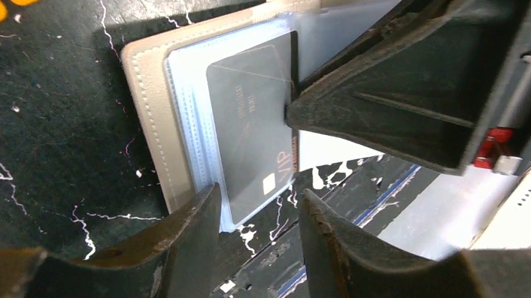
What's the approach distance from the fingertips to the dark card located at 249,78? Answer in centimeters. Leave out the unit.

3.3

